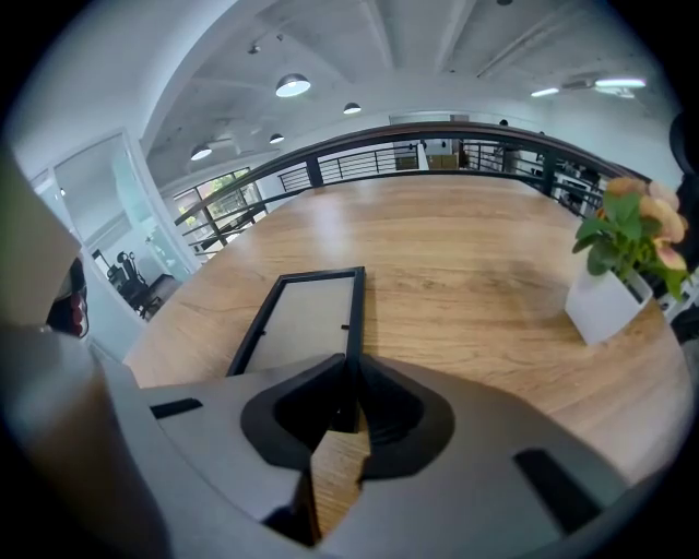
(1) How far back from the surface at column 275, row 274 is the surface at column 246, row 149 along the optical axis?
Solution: 335.7 cm
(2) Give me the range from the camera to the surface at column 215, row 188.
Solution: 372.5 cm
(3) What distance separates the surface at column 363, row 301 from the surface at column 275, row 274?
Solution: 15.3 cm
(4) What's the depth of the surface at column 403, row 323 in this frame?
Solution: 13.6 cm
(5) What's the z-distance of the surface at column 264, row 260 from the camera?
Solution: 27.7 cm
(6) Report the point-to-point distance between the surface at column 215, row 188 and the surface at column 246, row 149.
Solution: 145.7 cm
